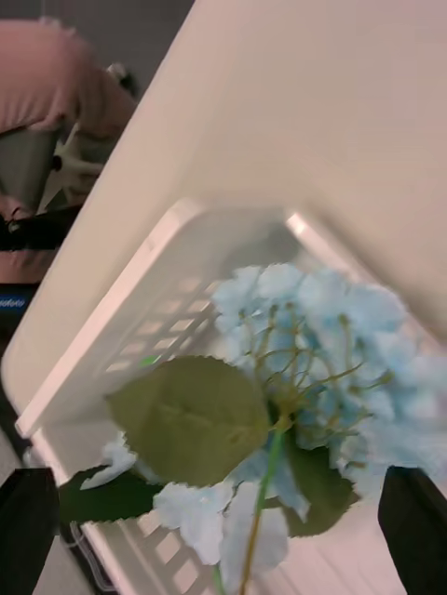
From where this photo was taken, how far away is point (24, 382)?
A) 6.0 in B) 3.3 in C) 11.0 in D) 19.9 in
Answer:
D)
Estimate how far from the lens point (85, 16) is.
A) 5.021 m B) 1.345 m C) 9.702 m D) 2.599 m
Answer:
B)
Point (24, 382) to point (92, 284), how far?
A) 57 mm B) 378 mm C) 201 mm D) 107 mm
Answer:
C)
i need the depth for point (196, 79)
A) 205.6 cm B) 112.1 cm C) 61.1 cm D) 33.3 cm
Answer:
D)
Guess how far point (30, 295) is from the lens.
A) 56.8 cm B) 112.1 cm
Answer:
A)
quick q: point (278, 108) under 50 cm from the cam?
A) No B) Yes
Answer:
B)
